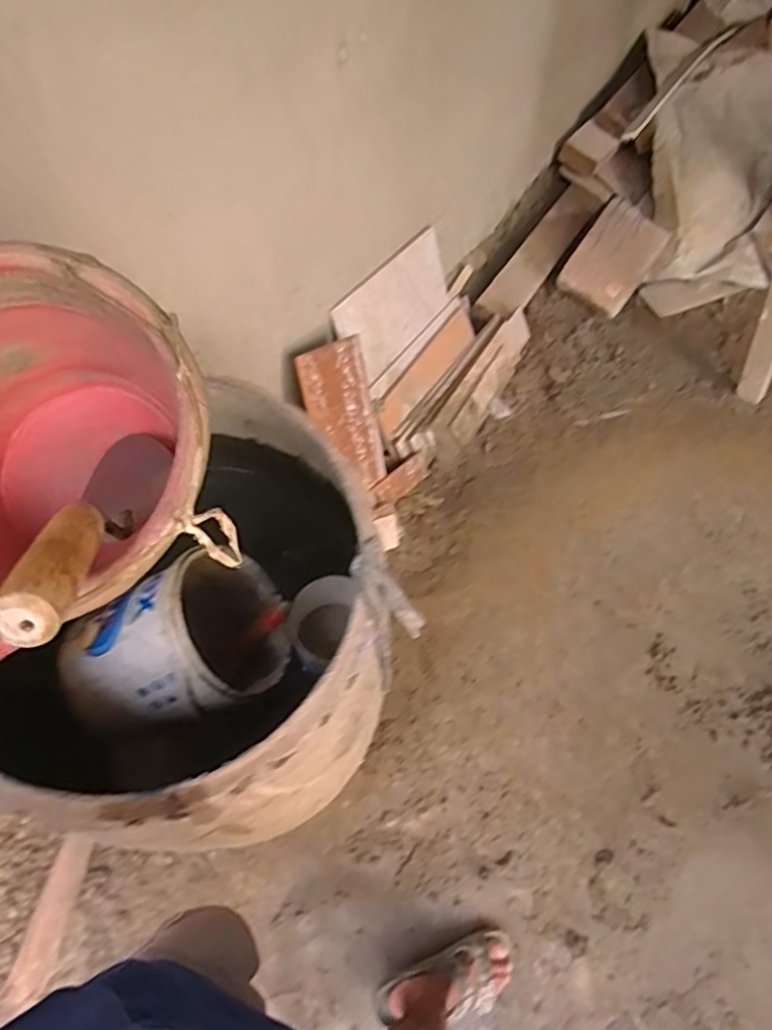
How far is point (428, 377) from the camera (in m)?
1.560
